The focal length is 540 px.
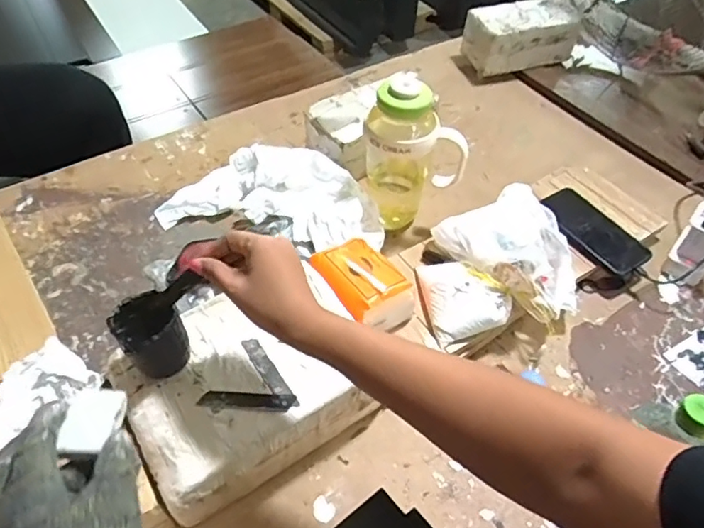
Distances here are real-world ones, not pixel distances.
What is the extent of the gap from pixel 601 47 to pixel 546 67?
0.18 meters

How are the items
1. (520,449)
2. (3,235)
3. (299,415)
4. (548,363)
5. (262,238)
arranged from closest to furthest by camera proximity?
1. (520,449)
2. (262,238)
3. (299,415)
4. (548,363)
5. (3,235)

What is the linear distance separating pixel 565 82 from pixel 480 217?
0.57 m

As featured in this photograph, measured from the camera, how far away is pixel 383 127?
2.362ft

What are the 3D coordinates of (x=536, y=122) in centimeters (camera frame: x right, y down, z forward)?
(36.6, -28.1, 106.3)

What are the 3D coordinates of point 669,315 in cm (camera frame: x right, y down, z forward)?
(45.6, 7.4, 76.8)

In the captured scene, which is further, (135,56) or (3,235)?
(135,56)

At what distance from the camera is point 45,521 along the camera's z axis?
29.7cm

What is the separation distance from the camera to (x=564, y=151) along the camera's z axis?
1.02 metres

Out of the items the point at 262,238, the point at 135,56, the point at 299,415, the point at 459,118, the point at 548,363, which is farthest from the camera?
the point at 135,56

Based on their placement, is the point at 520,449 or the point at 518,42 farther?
the point at 518,42

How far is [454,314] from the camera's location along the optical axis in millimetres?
683

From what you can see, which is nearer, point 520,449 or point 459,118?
point 520,449

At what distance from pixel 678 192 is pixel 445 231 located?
1.749 feet

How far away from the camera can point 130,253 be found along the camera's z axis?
32.12 inches

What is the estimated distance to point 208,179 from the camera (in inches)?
35.68

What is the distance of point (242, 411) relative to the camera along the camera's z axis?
0.55m

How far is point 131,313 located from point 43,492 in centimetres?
27.1

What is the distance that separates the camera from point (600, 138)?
108.0cm

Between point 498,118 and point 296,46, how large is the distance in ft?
3.85

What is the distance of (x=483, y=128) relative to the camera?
1.04 m

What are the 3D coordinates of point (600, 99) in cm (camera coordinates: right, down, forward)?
(52.5, -34.7, 113.0)

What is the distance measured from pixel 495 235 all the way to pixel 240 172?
43.0cm
